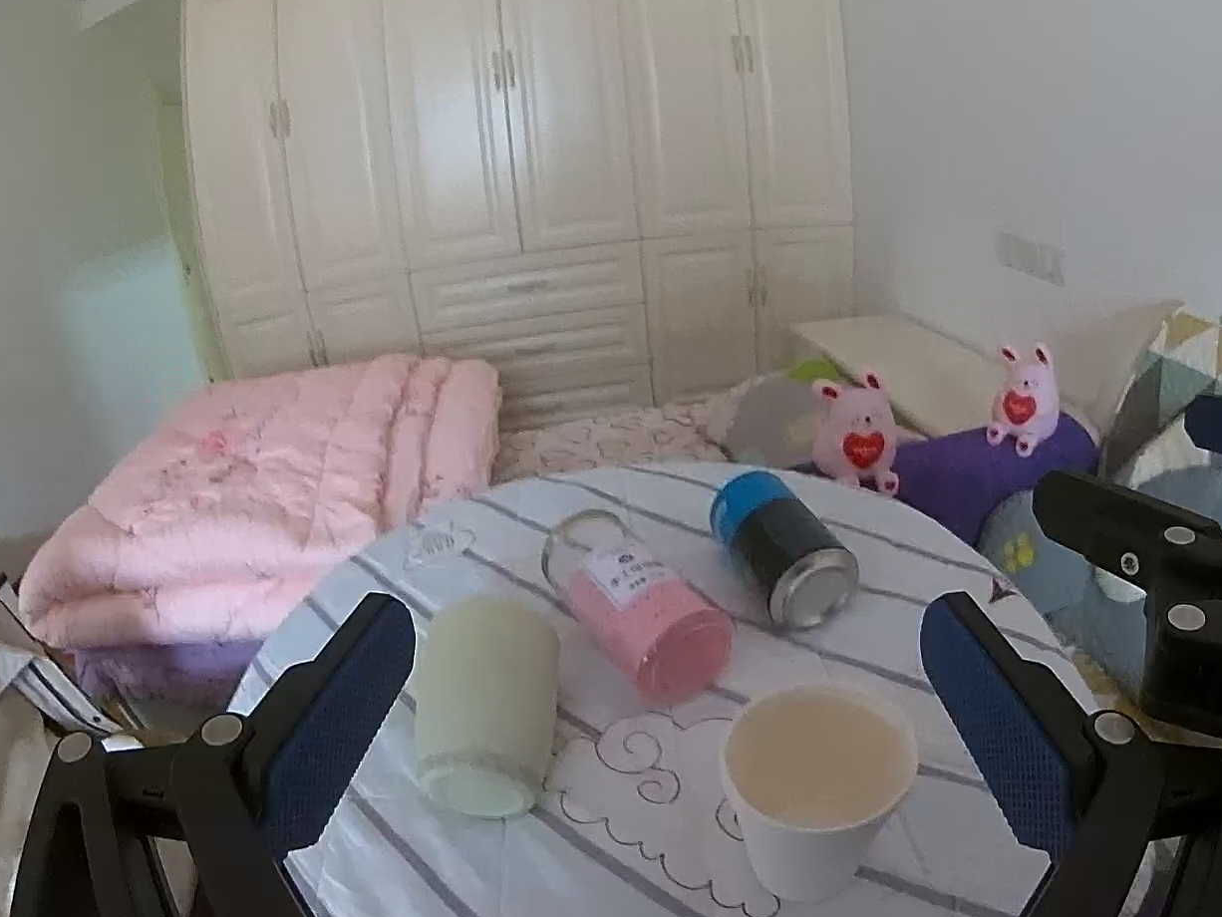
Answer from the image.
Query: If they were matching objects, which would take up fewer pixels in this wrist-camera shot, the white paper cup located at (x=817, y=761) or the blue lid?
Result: The blue lid.
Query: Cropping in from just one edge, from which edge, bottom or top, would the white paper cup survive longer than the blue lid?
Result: Top.
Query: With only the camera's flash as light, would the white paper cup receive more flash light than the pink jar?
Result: Yes.
